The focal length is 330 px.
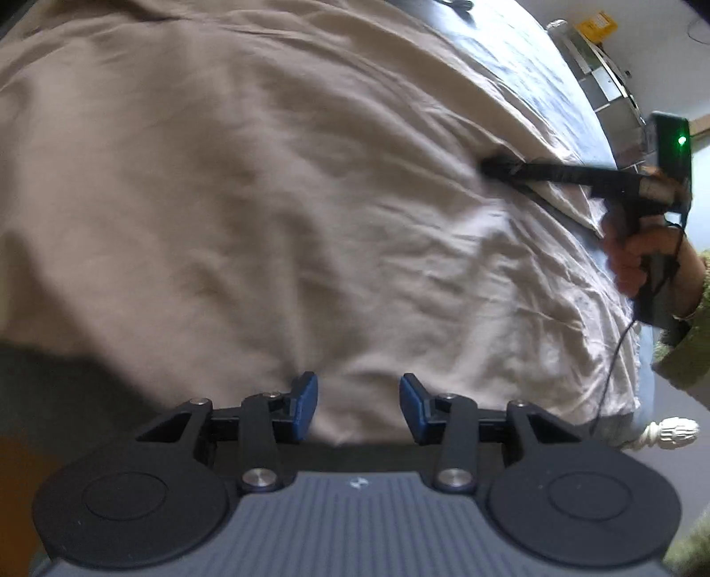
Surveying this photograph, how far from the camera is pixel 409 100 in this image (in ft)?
0.713

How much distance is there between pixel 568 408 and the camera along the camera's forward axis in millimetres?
248

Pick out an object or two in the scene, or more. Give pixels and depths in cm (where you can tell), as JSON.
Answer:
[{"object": "dark grey sheet", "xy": [524, 66], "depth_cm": 42.0}, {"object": "beige cloth", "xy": [266, 199], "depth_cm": 15.1}, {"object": "white finial", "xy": [674, 428]}, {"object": "green sleeve", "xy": [688, 340]}, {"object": "thin black cable", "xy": [608, 378]}]

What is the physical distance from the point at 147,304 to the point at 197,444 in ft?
0.252

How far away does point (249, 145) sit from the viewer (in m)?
0.151

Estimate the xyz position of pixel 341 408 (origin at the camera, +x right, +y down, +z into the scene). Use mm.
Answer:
(-7, 51, 158)

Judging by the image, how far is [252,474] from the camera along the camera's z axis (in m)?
0.061

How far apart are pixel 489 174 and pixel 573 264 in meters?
0.149

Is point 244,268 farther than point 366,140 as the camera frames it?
No

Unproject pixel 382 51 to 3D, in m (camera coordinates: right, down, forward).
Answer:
(0.022, -0.215, 0.219)

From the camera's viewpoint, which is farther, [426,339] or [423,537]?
[426,339]

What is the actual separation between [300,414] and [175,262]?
0.284 ft

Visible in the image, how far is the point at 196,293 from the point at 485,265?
7.24 inches

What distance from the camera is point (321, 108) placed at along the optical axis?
0.582 feet

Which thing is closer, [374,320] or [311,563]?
[311,563]

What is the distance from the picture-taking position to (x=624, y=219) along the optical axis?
0.196 metres

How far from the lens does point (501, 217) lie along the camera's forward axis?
0.241 meters

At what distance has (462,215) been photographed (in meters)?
0.219
